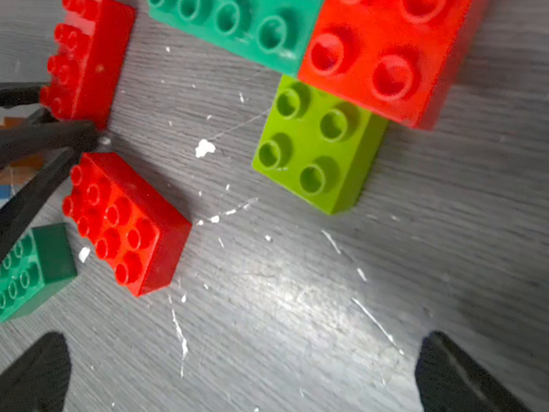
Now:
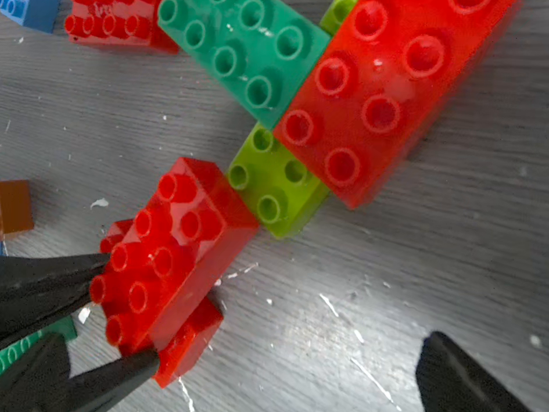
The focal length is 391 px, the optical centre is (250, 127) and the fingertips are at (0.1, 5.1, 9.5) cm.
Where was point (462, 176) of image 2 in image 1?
[488, 95]
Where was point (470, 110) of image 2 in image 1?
[502, 19]
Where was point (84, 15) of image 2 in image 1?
out of view
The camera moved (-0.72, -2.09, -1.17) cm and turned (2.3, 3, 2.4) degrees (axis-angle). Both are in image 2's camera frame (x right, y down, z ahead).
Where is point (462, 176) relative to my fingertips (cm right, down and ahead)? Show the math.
In image 1: (488, 95)
Lens distortion: small
Corrected for the turn = (488, 95) rotated by (-2.3, -3, -2.4) degrees = (459, 102)
Disparity in y = 102 - 176 = -74 px
Pixels from centre = 102 - 127 = -25 px
Depth = (focal length × move down - pixels from centre × move ahead) / disparity = (391 × (-2.09) - (-25) × (-1.17)) / (-74) = (-817.19 - 29.25) / (-74) = -846.44 / (-74) = 11.4 cm
Right of the camera = (x - centre x) × depth / focal length = (462 - 250) × 11.4 / 391 = 6.2 cm
Down from the camera = (y - centre y) × depth / focal length = (176 - 127) × 11.4 / 391 = 1.4 cm
From the fingertips = (right, down, depth) - fingertips = (6.2, 1.4, 11.4) - (0.1, 5.1, 9.5) = (6.1, -3.7, 1.9) cm
Between the fingers? no
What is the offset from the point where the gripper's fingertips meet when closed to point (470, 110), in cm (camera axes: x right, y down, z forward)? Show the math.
In image 1: (502, 19)
Lens distortion: small
Corrected for the turn = (502, 19) rotated by (-2.3, -3, -2.4) degrees = (467, 29)
Disparity in y = 29 - 110 = -81 px
Pixels from centre = 29 - 127 = -98 px
Depth = (focal length × move down - pixels from centre × move ahead) / disparity = (391 × (-2.09) - (-98) × (-1.17)) / (-81) = (-817.19 - 114.66) / (-81) = -931.85 / (-81) = 11.5 cm
Right of the camera = (x - centre x) × depth / focal length = (470 - 250) × 11.5 / 391 = 6.5 cm
Down from the camera = (y - centre y) × depth / focal length = (110 - 127) × 11.5 / 391 = -0.5 cm
From the fingertips = (right, down, depth) - fingertips = (6.5, -0.5, 11.5) - (0.1, 5.1, 9.5) = (6.4, -5.6, 2.0) cm
Between the fingers? no
